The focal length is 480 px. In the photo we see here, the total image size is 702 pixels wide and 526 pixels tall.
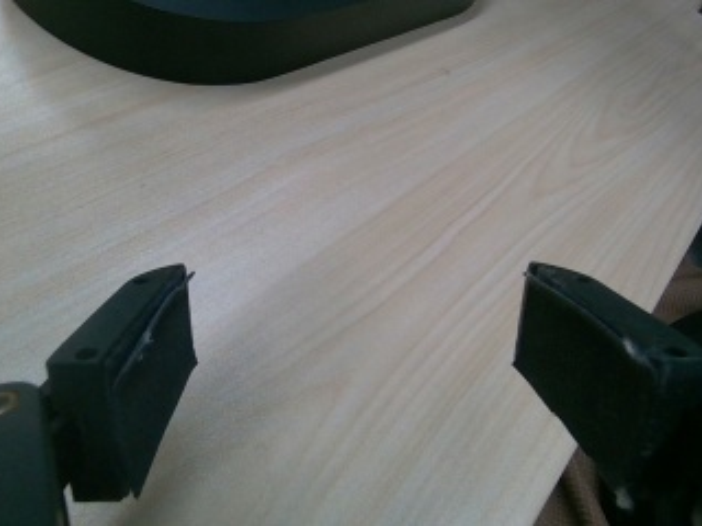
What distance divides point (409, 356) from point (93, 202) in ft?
0.374

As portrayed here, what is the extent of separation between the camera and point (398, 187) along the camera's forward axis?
19.9 cm

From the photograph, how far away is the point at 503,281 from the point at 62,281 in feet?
0.518

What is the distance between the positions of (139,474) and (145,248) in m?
0.087

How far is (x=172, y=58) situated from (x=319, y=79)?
0.067m

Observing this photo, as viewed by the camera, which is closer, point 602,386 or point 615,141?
point 602,386

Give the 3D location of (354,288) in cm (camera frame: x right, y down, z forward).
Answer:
(0.1, 0.9, 16.7)

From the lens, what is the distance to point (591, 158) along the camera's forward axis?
267mm

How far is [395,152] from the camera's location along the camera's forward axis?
209mm

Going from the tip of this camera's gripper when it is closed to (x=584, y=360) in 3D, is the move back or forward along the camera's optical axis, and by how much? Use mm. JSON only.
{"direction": "back", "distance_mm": 31}

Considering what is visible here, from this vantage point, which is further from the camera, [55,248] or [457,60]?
[457,60]

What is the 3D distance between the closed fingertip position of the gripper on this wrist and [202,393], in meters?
0.052

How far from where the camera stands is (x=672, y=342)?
0.072 metres

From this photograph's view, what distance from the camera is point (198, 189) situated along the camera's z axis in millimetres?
161

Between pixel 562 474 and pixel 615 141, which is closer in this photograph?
pixel 562 474

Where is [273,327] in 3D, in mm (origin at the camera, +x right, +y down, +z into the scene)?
(-25, 20, 148)

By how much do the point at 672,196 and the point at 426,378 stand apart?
20.7cm

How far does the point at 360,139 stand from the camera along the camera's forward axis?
0.672ft

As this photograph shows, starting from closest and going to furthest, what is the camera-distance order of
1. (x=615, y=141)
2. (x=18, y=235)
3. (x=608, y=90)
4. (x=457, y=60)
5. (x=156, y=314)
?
(x=156, y=314) < (x=18, y=235) < (x=457, y=60) < (x=615, y=141) < (x=608, y=90)

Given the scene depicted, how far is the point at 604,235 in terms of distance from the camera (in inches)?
9.31

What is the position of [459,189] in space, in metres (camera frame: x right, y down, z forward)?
(0.047, -0.032, 0.213)

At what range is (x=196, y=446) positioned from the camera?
4.83 inches

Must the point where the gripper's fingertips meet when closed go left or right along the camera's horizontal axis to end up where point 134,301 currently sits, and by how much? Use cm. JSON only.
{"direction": "left", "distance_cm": 3.6}

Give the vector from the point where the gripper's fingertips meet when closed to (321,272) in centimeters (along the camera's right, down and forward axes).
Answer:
(-1.0, -0.4, 5.0)

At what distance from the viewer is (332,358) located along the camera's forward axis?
151mm

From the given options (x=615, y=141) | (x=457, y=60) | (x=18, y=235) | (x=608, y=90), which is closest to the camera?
(x=18, y=235)

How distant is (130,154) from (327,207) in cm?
7.2
